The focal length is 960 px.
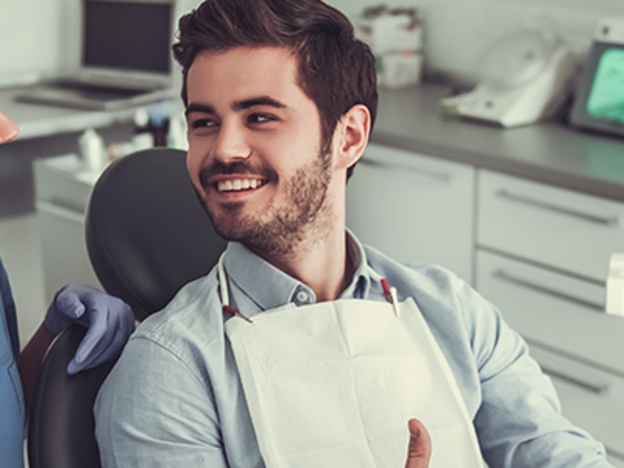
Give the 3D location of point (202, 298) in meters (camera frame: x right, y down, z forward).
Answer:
(-0.13, 0.08, 1.16)

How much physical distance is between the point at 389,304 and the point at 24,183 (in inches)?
90.9

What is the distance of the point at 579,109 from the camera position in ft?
8.31

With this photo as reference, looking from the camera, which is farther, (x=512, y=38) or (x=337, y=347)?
(x=512, y=38)

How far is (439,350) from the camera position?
119cm

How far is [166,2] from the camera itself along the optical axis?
317cm

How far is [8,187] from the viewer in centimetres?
317

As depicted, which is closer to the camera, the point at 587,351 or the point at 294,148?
the point at 294,148

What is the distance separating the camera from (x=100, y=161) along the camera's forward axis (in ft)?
8.28

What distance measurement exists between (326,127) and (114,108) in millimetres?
1916

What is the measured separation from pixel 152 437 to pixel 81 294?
0.93 ft

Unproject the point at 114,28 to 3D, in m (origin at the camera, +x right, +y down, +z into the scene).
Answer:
(-0.70, -0.73, 3.37)

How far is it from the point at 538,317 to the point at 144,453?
148 cm

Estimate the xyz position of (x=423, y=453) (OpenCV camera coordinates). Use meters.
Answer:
(0.11, 0.21, 0.92)

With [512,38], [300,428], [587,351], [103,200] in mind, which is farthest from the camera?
[512,38]

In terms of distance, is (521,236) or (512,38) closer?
(521,236)

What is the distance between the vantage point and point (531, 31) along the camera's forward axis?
107 inches

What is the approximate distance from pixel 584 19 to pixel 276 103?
1902 mm

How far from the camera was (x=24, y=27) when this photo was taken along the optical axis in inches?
140

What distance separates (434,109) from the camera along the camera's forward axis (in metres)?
2.78

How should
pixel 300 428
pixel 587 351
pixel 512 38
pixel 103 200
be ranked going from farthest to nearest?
1. pixel 512 38
2. pixel 587 351
3. pixel 103 200
4. pixel 300 428

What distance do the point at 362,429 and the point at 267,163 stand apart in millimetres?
331

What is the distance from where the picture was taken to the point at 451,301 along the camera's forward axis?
4.14 ft
